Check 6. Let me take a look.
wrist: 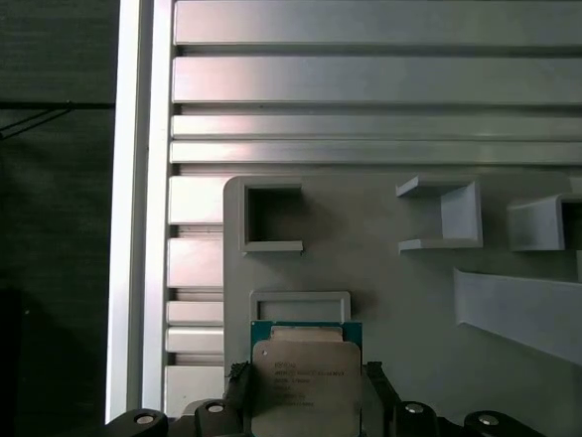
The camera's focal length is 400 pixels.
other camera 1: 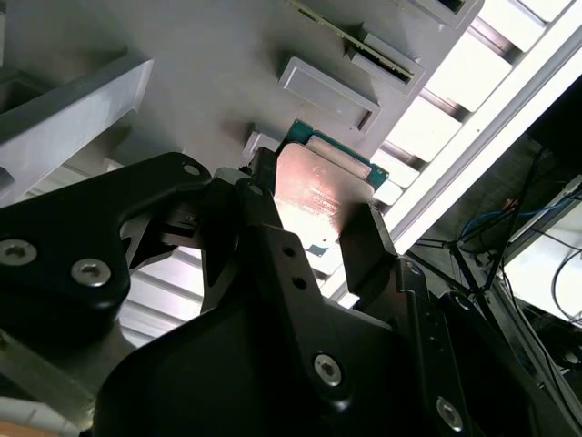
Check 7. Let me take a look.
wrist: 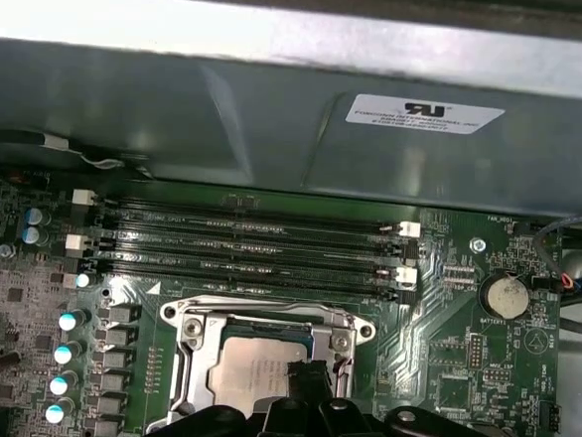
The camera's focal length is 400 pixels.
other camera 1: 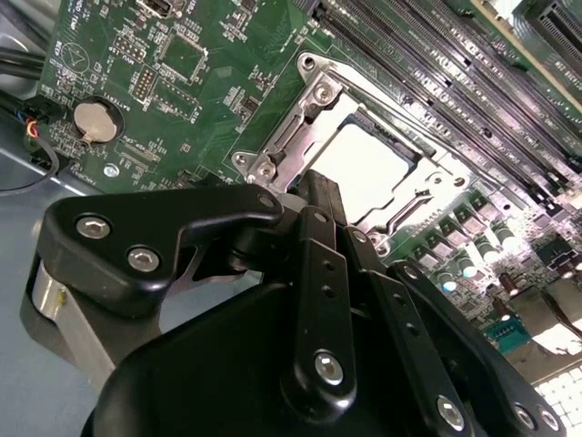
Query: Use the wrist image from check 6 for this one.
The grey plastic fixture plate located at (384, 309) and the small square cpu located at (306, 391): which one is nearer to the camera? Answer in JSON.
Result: {"value": "small square cpu"}
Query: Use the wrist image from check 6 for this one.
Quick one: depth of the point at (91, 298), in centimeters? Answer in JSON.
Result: {"value_cm": 106.4}
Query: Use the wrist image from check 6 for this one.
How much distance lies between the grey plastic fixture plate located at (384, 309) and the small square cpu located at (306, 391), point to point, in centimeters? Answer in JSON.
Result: {"value_cm": 10.2}
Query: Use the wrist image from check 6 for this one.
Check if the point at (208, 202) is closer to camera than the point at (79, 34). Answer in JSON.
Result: {"value": true}
